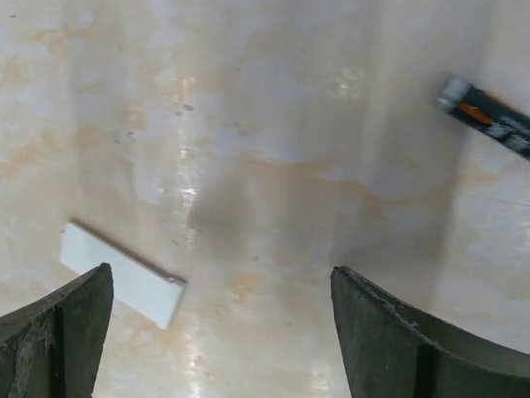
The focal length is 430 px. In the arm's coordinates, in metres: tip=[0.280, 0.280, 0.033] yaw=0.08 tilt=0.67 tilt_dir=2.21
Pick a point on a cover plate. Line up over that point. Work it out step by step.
Cover plate: pixel (123, 273)
Spot straight below the gripper: (240, 256)
Gap right in the image ≈ -0.056 m
Gap up in the image ≈ -0.018 m
Image right, in the arm's axes = (cos(yaw), sin(yaw)) = (cos(0.08), sin(0.08)) = (0.997, 0.080)
Image up, in the arm's axes = (-sin(yaw), cos(yaw)) = (-0.080, 0.997)
Move = gap right × image right + gap up × image up = -0.056 × (0.997, 0.080) + (-0.018) × (-0.080, 0.997) = (-0.054, -0.022) m
Goal = tip + move = (0.280, 0.280) + (-0.054, -0.022) = (0.226, 0.258) m
Distance to move = √((-0.054)² + (-0.022)²) = 0.058 m
Lined up before moving (within 0.02 m)? 0.058 ≥ 0.02, so no
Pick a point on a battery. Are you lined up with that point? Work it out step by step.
Battery: pixel (517, 129)
Spot straight below the gripper: (240, 256)
Gap right in the image ≈ 0.082 m
Gap up in the image ≈ 0.055 m
Image right, in the arm's axes = (cos(yaw), sin(yaw)) = (cos(0.08), sin(0.08)) = (0.997, 0.080)
Image up, in the arm's axes = (-sin(yaw), cos(yaw)) = (-0.080, 0.997)
Move = gap right × image right + gap up × image up = 0.082 × (0.997, 0.080) + 0.055 × (-0.080, 0.997) = (0.077, 0.061) m
Goal = tip + move = (0.280, 0.280) + (0.077, 0.061) = (0.357, 0.341) m
Distance to move = √(0.077² + 0.061²) = 0.098 m
Lined up (within 0.02 m)? 0.098 ≥ 0.02, so no
